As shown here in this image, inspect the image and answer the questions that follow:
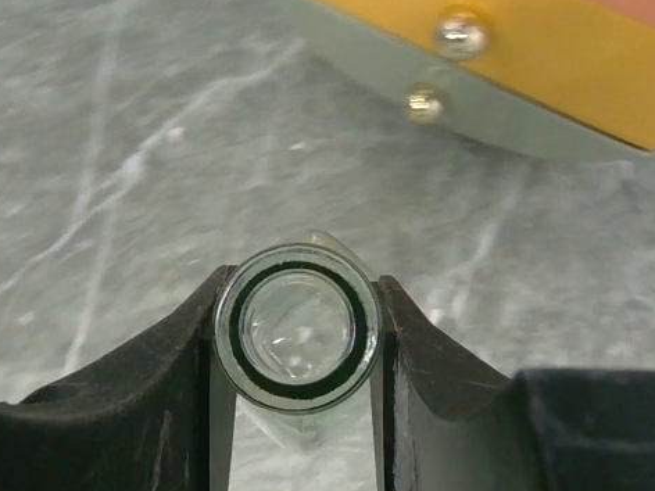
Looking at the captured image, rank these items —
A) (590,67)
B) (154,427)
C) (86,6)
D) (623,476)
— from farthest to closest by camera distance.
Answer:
(86,6)
(590,67)
(154,427)
(623,476)

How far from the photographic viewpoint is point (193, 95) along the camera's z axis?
1.247ft

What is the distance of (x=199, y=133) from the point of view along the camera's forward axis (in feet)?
1.235

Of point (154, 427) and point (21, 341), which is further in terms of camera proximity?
point (21, 341)

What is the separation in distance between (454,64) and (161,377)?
238mm

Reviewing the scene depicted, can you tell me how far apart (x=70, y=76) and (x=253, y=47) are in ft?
0.388

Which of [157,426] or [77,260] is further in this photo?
[77,260]

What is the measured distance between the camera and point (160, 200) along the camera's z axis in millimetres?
371

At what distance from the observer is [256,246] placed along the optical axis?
367 millimetres

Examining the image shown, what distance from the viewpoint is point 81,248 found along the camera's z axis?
1.200 feet

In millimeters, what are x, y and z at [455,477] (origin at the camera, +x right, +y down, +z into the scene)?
(11, 20, 53)

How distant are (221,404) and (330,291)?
2.9 centimetres

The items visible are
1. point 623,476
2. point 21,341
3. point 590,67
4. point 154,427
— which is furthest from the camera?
point 21,341

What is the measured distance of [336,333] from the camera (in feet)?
0.380

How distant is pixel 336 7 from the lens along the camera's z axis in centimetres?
28.3

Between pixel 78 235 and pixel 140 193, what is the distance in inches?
1.76

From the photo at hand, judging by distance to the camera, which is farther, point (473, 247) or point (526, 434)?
point (473, 247)

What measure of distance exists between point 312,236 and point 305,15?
12.9 cm

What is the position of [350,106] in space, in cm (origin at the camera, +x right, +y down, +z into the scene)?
(1.5, -8.9, 38.0)

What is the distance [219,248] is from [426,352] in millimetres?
286

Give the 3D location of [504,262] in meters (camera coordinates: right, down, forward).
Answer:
(0.108, 0.010, 0.368)

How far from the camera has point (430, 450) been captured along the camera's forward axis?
62 millimetres

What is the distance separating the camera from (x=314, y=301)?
11.6cm
